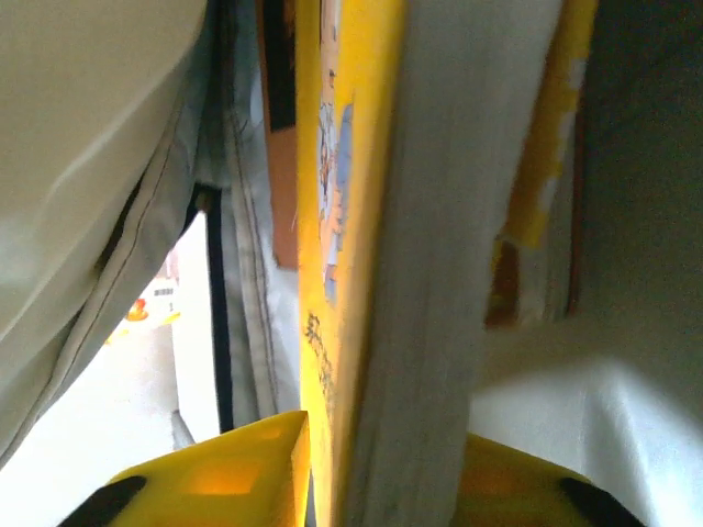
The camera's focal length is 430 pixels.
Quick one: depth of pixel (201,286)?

around 50.0 centimeters

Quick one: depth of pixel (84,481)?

around 70.5 centimeters

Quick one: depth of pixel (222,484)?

around 6.4 centimeters

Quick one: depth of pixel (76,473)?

around 69.6 centimeters

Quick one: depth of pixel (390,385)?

around 5.4 centimeters

